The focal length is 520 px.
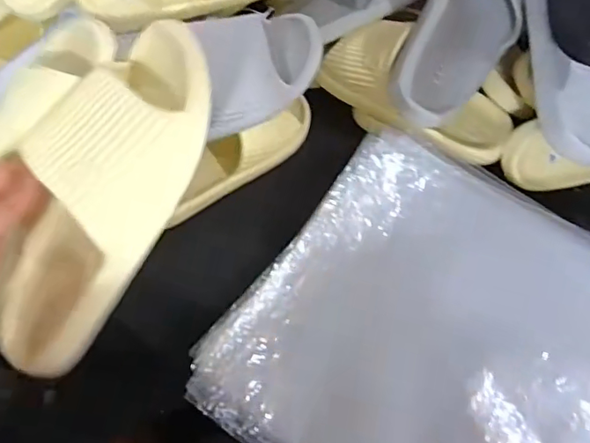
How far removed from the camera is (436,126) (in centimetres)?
53.6

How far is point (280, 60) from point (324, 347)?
0.29 m

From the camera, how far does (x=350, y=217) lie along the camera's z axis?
50.3 centimetres

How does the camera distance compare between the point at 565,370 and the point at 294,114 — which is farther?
the point at 294,114

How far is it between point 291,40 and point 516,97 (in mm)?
258

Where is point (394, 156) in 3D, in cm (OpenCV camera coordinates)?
(10.0, -6.5, 51.6)

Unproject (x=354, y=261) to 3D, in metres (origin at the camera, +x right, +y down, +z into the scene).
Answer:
(0.056, 0.037, 0.496)

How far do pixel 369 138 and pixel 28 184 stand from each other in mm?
309

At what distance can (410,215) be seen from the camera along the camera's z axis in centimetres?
50.1

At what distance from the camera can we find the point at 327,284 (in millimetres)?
488

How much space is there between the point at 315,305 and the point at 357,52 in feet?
0.94

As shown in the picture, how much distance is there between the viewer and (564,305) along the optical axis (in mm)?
444

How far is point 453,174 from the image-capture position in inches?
20.03

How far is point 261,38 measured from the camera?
0.51 m

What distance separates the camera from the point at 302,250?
0.49 m

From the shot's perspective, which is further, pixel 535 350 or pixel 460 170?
pixel 460 170

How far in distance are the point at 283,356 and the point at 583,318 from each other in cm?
25.4

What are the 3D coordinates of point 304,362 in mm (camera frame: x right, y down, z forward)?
(8, 122, 464)

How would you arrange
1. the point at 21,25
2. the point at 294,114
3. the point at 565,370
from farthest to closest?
the point at 21,25
the point at 294,114
the point at 565,370

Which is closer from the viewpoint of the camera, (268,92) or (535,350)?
(535,350)

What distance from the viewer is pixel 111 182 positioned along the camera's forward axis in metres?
0.33

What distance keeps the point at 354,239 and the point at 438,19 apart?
254 mm

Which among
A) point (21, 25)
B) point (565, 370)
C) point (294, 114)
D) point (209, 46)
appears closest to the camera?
point (565, 370)
